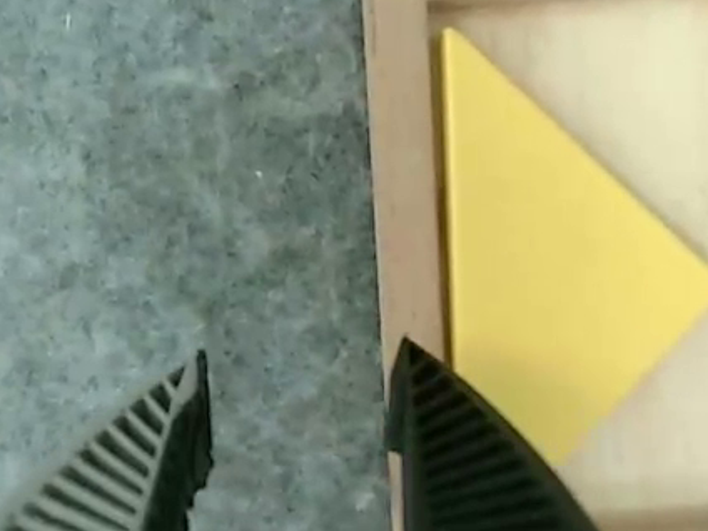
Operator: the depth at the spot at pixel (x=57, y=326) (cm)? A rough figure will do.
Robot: It's about 14 cm away.
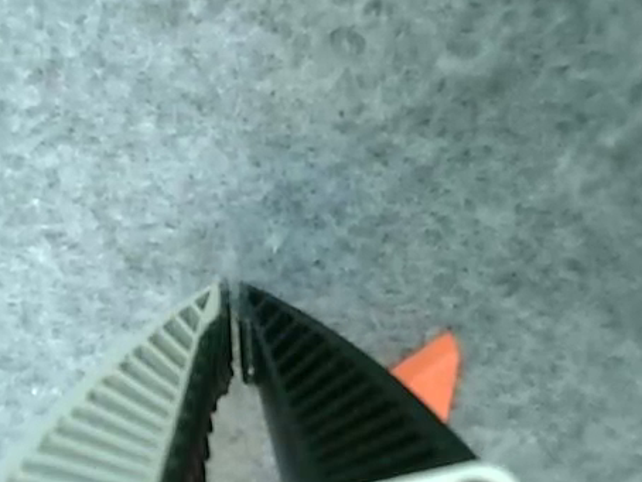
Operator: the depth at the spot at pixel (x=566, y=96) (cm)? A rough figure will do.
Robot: It's about 11 cm away.
